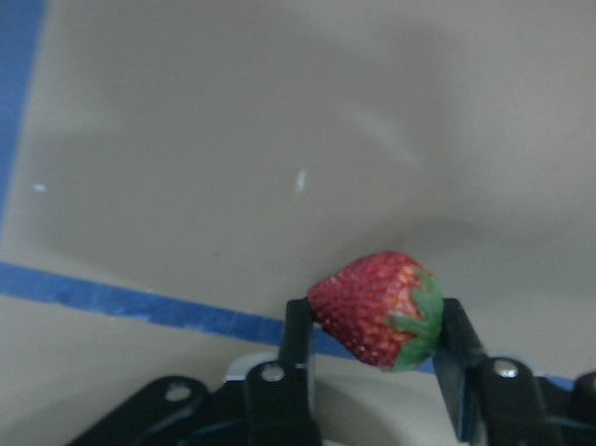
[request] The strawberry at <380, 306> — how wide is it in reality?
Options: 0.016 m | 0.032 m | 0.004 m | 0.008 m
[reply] 0.032 m
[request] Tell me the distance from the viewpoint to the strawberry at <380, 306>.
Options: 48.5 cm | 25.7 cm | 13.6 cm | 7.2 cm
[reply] 13.6 cm
